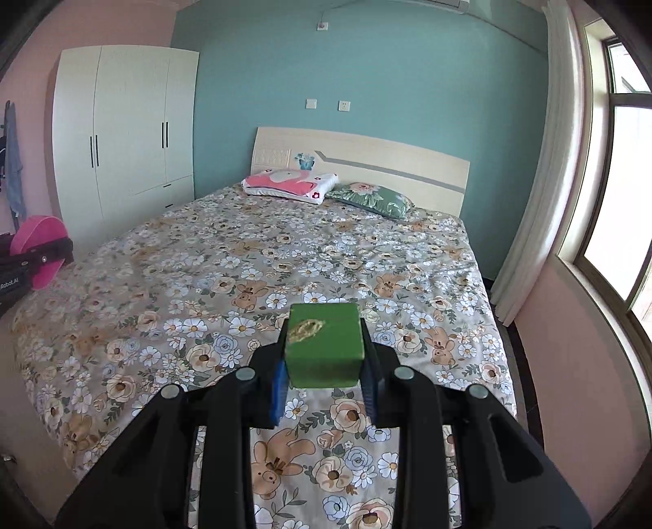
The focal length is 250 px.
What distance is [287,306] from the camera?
29.66 inches

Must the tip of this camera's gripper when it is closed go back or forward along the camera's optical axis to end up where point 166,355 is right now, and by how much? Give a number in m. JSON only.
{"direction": "forward", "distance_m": 0.385}

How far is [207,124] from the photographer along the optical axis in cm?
210.4

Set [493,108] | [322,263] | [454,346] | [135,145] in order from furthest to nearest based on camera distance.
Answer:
[135,145] > [493,108] > [322,263] > [454,346]

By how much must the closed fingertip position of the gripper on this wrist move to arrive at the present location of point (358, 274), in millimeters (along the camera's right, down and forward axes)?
(132, -5, 822)

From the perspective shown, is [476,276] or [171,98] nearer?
[476,276]

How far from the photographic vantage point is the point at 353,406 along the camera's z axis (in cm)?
48.3

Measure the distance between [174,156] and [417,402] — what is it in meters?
2.82

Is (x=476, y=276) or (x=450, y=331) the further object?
(x=476, y=276)

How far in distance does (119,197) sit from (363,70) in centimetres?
231.5

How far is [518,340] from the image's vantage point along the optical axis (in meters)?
1.28

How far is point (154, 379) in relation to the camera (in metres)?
0.45

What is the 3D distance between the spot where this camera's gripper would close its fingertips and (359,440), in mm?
423

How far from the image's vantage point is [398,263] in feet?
3.48

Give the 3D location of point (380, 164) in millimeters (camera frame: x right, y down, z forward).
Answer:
(433, -772, 1746)

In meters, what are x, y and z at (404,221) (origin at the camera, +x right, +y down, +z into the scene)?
(0.524, -0.293, 1.544)

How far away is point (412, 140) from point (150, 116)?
2.32 meters

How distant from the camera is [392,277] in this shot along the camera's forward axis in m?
0.96

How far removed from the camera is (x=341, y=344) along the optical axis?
9.1 cm

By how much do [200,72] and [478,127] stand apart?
271.1 cm

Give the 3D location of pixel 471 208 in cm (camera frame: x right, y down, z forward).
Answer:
(116.1, -45.6, 167.6)

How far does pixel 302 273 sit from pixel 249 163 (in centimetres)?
172.0

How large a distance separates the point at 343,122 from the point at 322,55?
0.65 metres

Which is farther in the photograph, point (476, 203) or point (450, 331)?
point (476, 203)

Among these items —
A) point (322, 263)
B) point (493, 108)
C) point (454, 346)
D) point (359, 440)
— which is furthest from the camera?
point (493, 108)

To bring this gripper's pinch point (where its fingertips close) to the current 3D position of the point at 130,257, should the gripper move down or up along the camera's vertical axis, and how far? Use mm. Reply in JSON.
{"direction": "up", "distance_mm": 77}

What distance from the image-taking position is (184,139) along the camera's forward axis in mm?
2115
